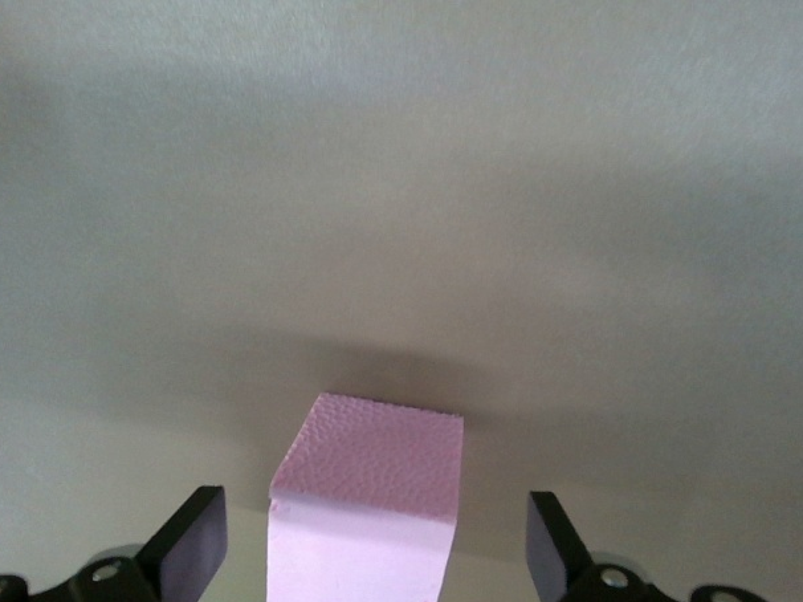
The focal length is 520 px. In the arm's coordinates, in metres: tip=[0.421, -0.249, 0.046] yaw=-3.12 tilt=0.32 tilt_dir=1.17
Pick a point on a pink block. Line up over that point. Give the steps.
Pink block: pixel (366, 483)
Going straight down, the gripper lands at: (377, 518)
Offset right in the image ≈ -0.004 m
Offset up in the image ≈ 0.009 m
Image right, in the arm's axes = (cos(yaw), sin(yaw)) = (cos(-3.12), sin(-3.12)) = (-1.000, -0.022)
Image up, in the arm's axes = (-sin(yaw), cos(yaw)) = (0.022, -1.000)
Move = offset right × image right + offset up × image up = -0.004 × (-1.000, -0.022) + 0.009 × (0.022, -1.000) = (0.004, -0.009) m
New position = tip + move = (0.421, -0.249) + (0.004, -0.009) = (0.425, -0.258) m
Distance to move = √(0.004² + (-0.009)²) = 0.010 m
Already lined up (within 0.02 m)? 0.010 < 0.02, so yes
